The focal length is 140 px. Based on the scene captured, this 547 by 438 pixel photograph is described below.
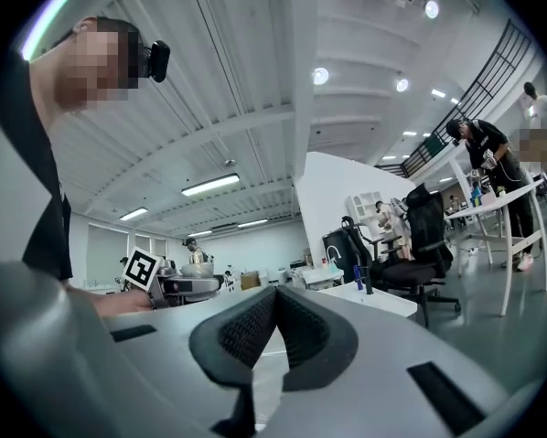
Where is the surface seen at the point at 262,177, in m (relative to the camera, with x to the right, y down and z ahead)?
(-0.271, -0.964, 3.130)

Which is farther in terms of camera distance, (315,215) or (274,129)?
(315,215)

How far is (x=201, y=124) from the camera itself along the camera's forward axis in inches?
59.07

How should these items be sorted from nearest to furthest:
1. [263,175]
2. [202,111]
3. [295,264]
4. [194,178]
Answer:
[202,111], [194,178], [263,175], [295,264]

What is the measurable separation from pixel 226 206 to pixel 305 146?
299.4 centimetres

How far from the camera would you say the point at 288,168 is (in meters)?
2.962

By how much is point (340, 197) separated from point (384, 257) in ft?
7.668

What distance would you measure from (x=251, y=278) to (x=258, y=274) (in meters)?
0.333

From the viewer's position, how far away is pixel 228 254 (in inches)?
212.31

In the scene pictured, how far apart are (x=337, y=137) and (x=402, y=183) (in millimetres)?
4398

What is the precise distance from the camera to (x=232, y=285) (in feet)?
11.761

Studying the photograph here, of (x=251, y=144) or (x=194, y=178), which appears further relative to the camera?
(x=194, y=178)

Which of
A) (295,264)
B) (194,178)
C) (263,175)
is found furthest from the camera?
(295,264)

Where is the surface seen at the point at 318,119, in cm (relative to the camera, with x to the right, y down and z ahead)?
(201.3, -448.5, 516.7)

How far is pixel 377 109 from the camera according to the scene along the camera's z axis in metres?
4.394

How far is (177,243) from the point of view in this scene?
16.647 ft

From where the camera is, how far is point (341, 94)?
398.0cm

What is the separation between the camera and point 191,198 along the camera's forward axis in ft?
10.865

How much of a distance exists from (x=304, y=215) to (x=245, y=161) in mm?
1561

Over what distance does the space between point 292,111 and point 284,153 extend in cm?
102.8

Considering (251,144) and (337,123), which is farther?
(337,123)

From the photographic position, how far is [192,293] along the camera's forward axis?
20.3cm

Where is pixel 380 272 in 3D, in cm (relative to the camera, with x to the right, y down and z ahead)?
(121.6, 61.7, 127.9)
